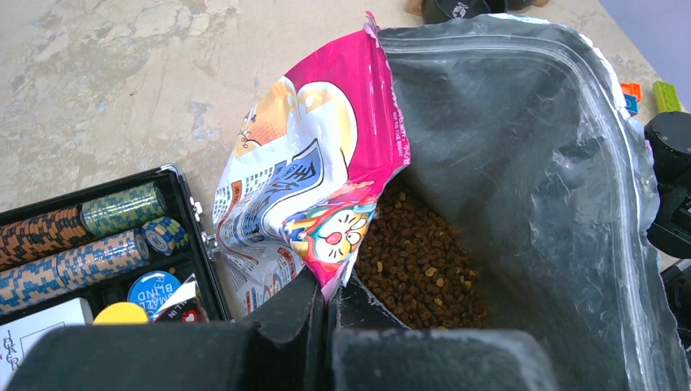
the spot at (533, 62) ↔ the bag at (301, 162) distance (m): 0.125
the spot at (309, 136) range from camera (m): 0.158
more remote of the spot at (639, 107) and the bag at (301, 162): spot at (639, 107)
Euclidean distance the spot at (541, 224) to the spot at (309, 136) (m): 0.151
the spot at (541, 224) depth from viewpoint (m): 0.211
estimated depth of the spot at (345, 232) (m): 0.108
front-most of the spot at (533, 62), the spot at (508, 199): spot at (533, 62)
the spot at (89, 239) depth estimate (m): 0.340
